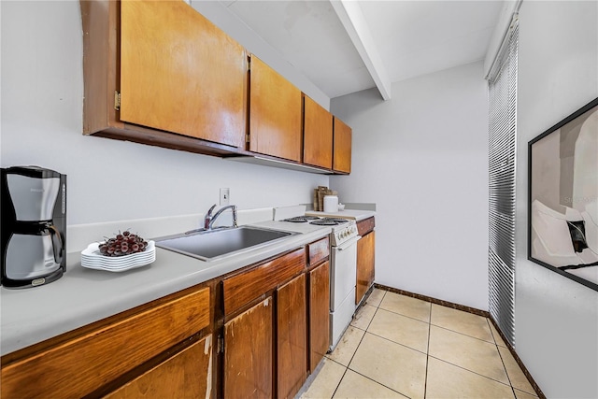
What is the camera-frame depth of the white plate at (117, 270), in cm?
72.8
